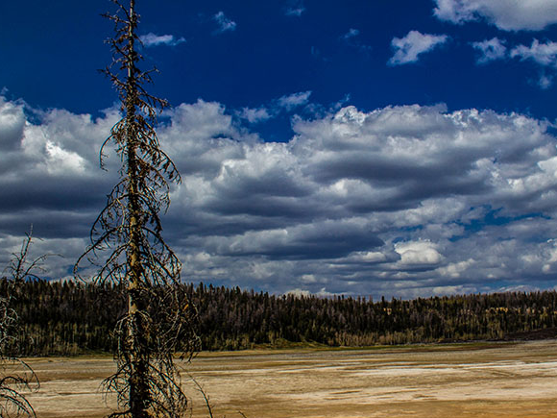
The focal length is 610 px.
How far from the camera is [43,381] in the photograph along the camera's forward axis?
57.5 meters

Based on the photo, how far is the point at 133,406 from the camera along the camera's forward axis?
860 centimetres

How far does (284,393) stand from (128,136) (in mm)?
35774

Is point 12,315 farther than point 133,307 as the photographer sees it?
Yes

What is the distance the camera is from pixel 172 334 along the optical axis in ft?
30.0

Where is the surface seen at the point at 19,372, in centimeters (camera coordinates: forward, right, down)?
(7152, -2840, 1806)

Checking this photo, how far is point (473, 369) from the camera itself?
179ft

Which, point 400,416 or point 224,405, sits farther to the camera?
point 224,405

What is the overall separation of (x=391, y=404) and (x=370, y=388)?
9025 millimetres

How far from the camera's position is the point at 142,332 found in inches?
347

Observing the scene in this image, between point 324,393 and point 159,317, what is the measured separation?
33955mm

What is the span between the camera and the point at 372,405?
3278 cm

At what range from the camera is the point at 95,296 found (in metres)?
9.67

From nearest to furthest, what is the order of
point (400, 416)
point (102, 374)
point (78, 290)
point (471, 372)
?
point (78, 290), point (400, 416), point (471, 372), point (102, 374)

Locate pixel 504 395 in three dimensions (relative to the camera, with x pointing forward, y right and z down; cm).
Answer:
(3443, 1313, 1083)

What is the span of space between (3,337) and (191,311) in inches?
197

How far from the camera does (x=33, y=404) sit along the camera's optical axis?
40075 mm

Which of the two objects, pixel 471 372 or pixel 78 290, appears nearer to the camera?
pixel 78 290

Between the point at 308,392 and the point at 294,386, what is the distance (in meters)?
4.65

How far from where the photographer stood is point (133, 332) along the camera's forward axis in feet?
28.3

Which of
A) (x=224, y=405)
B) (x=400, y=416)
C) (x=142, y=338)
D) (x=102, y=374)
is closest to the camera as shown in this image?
(x=142, y=338)

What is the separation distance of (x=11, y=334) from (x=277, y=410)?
2318cm

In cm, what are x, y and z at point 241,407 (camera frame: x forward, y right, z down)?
(3543, -202, 1132)
